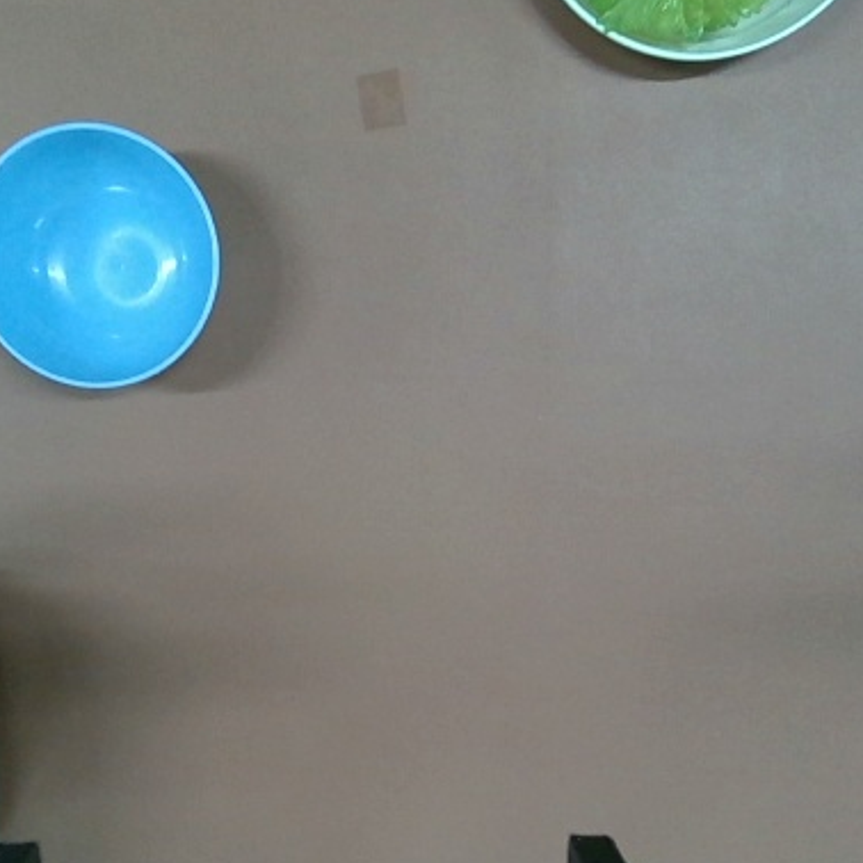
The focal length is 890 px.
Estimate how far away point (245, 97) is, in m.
0.493
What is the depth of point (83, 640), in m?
0.564
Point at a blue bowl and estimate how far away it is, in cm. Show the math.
Pixel: (92, 254)
Opposite edges: (91, 124), (91, 386)
Size in pixels = 386 − 124 = 262 px
Physical size ≈ 13.7 cm
Depth = focal length × physical size ÷ size in pixels = 890 × 13.7 ÷ 262 = 46.5 cm
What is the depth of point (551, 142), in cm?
49.4
